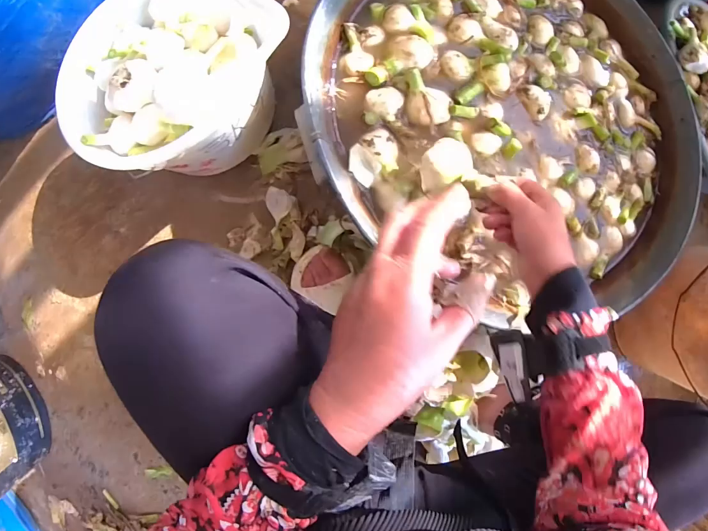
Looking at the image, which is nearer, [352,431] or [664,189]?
[352,431]

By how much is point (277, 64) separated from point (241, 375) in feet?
1.876

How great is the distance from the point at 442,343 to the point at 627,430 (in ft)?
0.636

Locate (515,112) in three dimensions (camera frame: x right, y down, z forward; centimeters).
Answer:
(22.3, -22.0, 48.8)

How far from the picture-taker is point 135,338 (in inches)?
8.43

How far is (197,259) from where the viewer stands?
23.3 cm

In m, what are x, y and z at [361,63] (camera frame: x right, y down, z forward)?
(0.008, -0.267, 0.466)

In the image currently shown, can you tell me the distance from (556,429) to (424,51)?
0.477 m

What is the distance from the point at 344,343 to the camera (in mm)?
234

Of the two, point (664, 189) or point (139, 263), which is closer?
point (139, 263)

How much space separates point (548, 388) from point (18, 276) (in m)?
0.907

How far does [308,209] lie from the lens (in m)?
0.613

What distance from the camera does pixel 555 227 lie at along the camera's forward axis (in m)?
0.323

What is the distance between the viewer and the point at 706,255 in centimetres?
47.3

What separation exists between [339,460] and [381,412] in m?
0.038

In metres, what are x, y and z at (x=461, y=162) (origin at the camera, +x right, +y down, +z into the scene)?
(0.117, -0.115, 0.411)

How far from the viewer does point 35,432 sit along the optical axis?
0.549 m

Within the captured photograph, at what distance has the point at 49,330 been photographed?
594 millimetres

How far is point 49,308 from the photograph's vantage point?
593 millimetres

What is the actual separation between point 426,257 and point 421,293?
0.022 m
